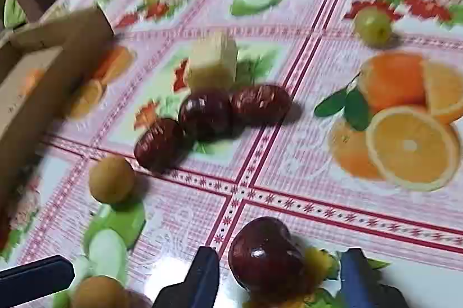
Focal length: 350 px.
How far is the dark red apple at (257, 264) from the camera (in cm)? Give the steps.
Actual size ≈ 2.6 cm
Endpoints: (235, 278), (295, 243)
Size in pixels = √((295 − 235)² + (278 − 243)²) = 69 px
Depth = focal length × actual size ÷ size in pixels = 350 × 2.6 ÷ 69 = 13.2 cm
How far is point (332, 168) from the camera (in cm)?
15.8
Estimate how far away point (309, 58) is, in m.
0.204
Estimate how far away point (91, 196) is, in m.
0.188
